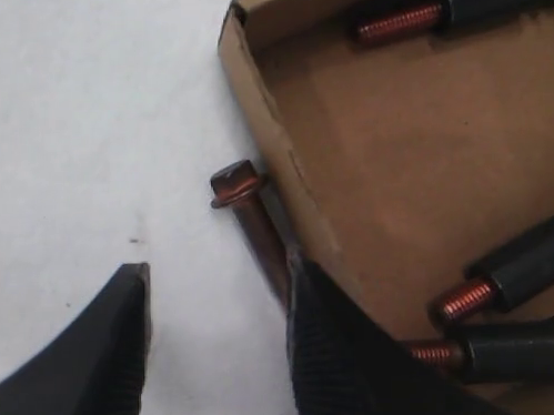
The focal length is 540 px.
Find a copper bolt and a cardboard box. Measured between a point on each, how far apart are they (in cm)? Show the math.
Copper bolt: pixel (472, 296), depth: about 18.0 cm
Cardboard box: pixel (417, 152), depth: about 19.1 cm
Difference in the image plane: about 5.0 cm
Depth difference = 19.1 - 18.0 = 1.1 cm
Total distance = sqrt(difference in the image plane^2 + depth difference^2) = sqrt(5.0^2 + 1.1^2) = 5.1 cm
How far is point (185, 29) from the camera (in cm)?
18.5
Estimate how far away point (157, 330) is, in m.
0.182
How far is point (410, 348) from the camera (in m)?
0.180
